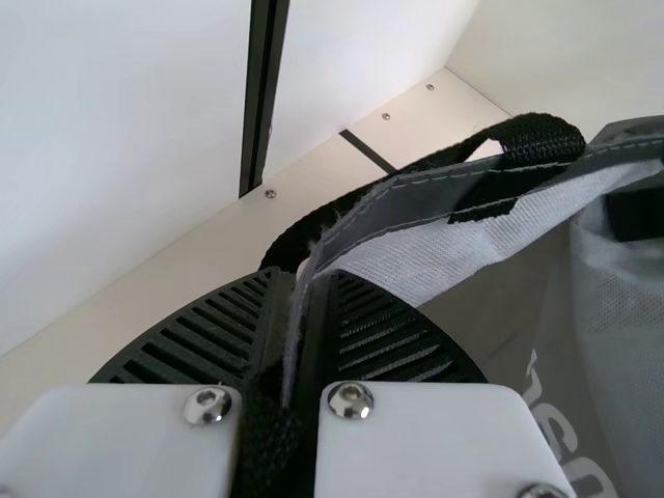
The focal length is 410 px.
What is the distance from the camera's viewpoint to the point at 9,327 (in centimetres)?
34.0

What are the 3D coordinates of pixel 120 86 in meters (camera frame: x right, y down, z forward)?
(-0.141, -0.104, 0.268)

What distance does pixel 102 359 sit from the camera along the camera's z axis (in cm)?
37.4

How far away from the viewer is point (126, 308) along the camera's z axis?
403 millimetres

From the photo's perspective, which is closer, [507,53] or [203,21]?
[203,21]

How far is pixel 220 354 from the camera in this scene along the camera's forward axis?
0.287 ft

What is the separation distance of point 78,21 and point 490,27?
0.66 m

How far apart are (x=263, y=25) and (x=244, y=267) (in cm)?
24.6

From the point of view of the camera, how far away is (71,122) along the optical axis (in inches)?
10.09

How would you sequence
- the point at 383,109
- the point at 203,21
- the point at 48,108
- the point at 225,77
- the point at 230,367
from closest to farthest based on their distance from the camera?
the point at 230,367 < the point at 48,108 < the point at 203,21 < the point at 225,77 < the point at 383,109

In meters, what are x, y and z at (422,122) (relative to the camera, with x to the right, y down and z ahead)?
(0.150, -0.198, 0.669)

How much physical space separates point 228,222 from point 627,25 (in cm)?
61.0

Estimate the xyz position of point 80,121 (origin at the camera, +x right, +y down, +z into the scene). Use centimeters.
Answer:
(-16.4, -7.9, 26.2)

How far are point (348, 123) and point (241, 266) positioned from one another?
0.936 feet

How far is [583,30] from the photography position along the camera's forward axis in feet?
1.96

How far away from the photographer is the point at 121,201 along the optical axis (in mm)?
344

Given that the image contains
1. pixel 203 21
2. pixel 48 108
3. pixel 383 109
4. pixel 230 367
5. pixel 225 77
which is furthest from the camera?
pixel 383 109

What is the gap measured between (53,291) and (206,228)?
16.7 cm

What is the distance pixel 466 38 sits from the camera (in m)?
0.71

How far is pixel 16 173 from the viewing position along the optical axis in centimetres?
25.1

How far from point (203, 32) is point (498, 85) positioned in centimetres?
60.1

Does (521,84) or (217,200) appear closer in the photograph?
(217,200)

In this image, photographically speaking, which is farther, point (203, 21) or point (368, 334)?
point (203, 21)
